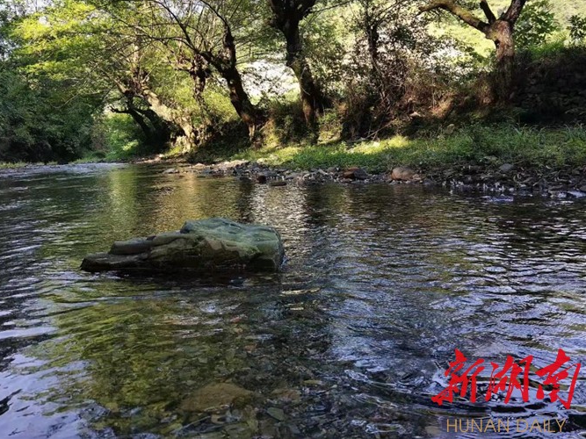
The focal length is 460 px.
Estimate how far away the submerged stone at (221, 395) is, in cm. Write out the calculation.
Opposite edges: (180, 407), (251, 391)
Physical span ≈ 39.2 cm
Span in pixels = √((251 - 180)² + (407 - 391)²) = 73 px
Distance from the camera = focal length × physical span / span in pixels = 460 × 39.2 / 73 = 247.0 cm
